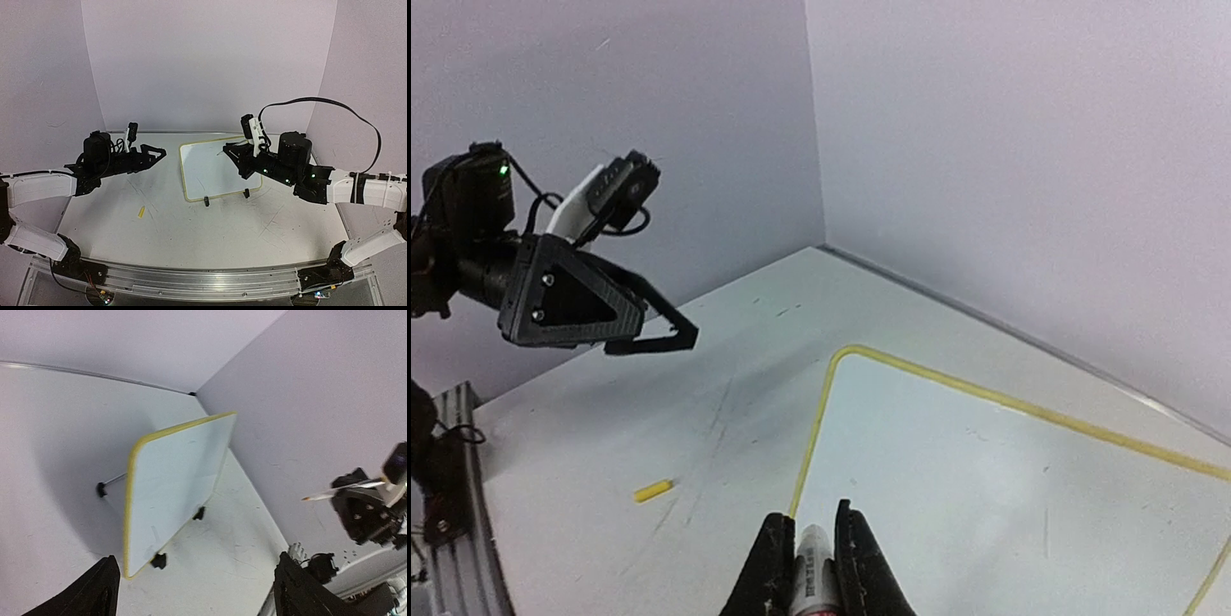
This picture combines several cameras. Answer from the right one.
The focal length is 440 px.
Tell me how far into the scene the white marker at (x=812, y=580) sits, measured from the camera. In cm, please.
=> 7.1 centimeters
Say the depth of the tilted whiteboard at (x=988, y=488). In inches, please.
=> 9.6 inches
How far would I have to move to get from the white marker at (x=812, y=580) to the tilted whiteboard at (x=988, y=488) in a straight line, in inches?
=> 8.4 inches
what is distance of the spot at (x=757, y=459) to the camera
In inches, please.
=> 18.2 inches
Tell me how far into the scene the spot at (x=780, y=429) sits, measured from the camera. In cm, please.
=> 49.8 centimeters
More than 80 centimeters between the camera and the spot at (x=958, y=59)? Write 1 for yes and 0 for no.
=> 0
